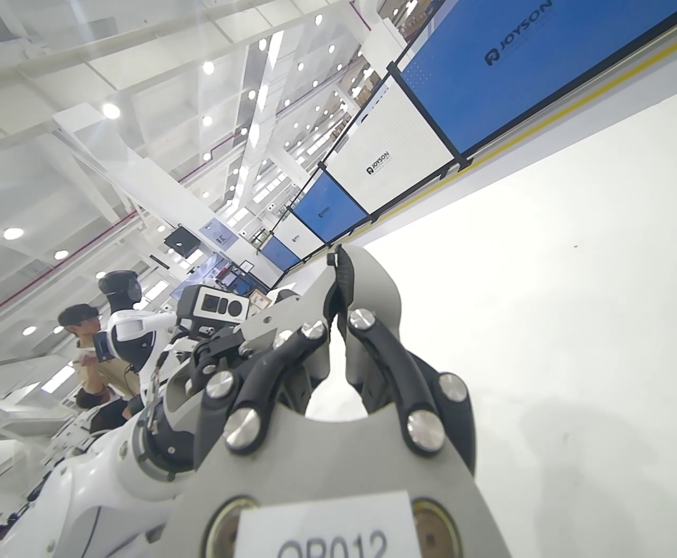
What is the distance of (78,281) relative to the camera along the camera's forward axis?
5.358m

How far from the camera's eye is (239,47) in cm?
488.6

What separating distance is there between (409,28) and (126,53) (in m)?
6.456

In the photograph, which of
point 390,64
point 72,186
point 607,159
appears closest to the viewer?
point 607,159

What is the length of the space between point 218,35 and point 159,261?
5035mm

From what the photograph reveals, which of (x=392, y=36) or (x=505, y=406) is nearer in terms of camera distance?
(x=505, y=406)

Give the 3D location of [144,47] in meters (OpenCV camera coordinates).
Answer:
(-3.578, -3.921, 4.185)

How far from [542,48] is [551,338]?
86.99 inches

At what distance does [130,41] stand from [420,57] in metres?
5.386

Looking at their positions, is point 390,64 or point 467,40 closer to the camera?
point 467,40

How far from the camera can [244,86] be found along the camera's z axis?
5.998 metres

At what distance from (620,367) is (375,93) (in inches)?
102.90

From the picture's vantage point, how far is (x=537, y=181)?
35.2cm

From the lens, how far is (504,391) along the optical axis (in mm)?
198

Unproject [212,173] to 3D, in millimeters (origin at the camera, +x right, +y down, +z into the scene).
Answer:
(-3613, -2562, 6505)

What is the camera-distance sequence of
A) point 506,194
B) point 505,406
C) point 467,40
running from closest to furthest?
point 505,406 < point 506,194 < point 467,40

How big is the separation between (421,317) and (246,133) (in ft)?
26.388

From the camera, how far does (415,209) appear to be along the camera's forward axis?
2.397 m

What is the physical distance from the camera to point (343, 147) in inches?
109.05

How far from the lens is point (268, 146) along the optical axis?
671.5cm

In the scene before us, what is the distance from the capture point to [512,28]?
150.4 centimetres

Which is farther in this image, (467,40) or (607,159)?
(467,40)

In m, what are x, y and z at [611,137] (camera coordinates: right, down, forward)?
(0.342, -0.165, 0.305)
